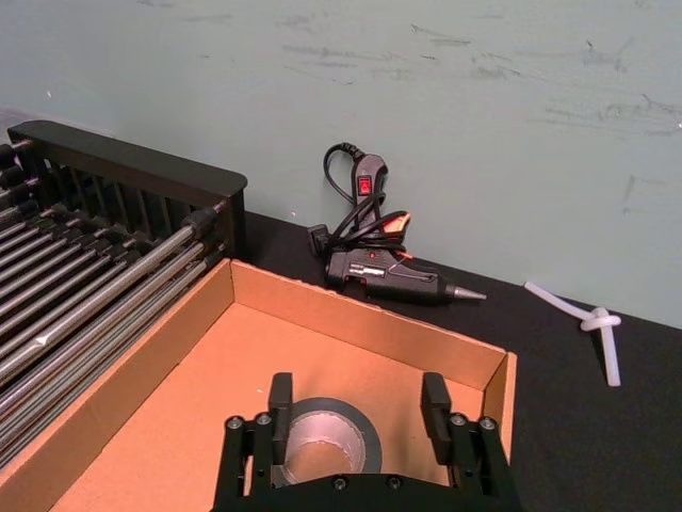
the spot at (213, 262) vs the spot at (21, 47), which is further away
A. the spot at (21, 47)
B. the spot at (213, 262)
A
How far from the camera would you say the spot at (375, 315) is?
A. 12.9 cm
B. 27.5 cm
B
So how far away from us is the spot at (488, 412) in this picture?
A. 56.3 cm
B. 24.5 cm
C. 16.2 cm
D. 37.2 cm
B
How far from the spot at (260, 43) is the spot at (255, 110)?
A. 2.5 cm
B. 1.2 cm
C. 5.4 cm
C
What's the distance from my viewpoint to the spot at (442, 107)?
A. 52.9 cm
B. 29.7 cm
B
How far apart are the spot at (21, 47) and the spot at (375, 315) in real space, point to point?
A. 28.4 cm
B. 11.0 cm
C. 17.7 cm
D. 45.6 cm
D
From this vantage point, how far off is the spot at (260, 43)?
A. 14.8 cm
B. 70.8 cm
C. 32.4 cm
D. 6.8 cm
C
